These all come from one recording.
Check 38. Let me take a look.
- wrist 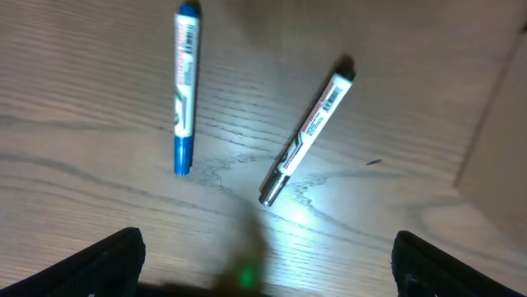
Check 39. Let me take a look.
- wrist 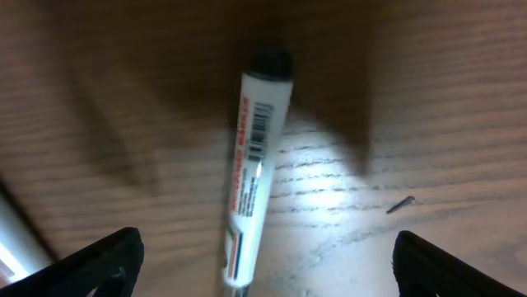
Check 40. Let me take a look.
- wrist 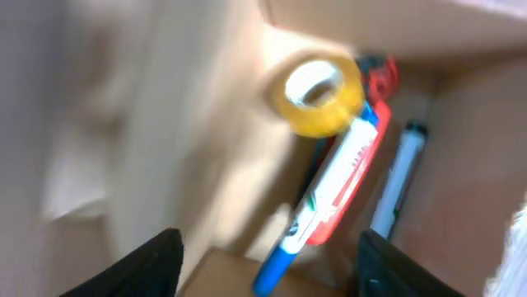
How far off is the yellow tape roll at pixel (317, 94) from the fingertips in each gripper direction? right 0.034 meters, up 0.027 meters and forward 0.102 meters
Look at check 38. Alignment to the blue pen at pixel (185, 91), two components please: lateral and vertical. left 0.062 meters and up 0.021 meters
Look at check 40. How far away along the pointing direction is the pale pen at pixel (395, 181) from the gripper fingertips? 0.089 meters
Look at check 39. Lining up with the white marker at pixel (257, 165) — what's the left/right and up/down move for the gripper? left 0.002 meters and up 0.029 meters
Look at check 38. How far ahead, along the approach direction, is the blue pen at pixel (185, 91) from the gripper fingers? 0.137 meters
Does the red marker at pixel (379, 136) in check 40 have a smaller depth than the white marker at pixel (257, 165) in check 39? no
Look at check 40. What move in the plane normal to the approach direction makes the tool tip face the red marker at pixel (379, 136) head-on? right 0.071 meters and up 0.007 meters
